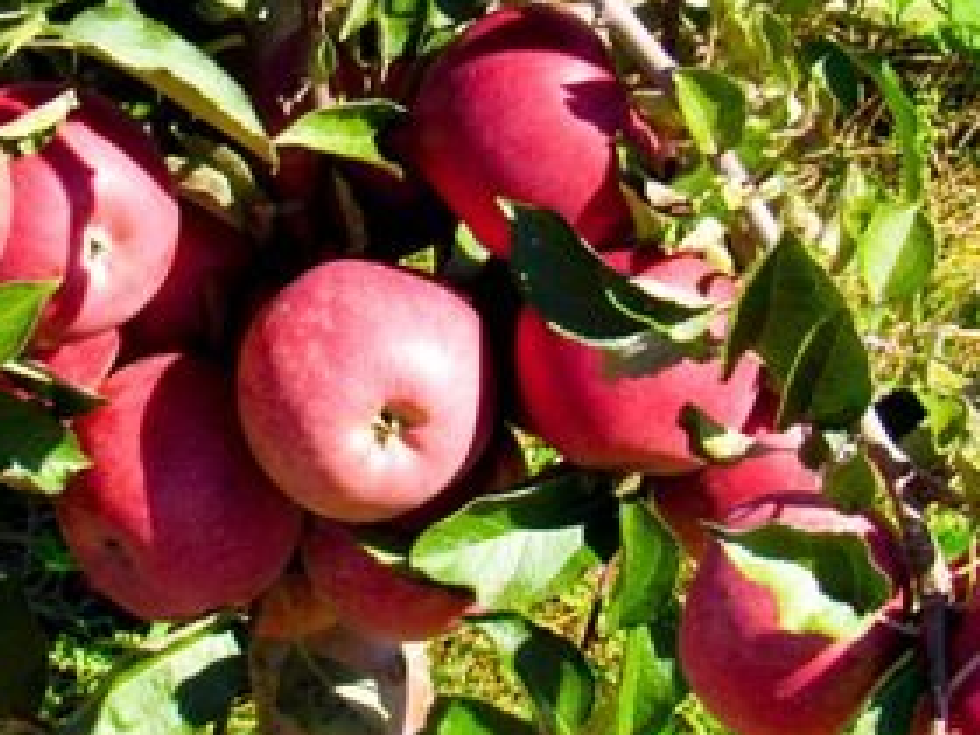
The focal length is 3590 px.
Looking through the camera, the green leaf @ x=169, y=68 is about 1.064 meters away.
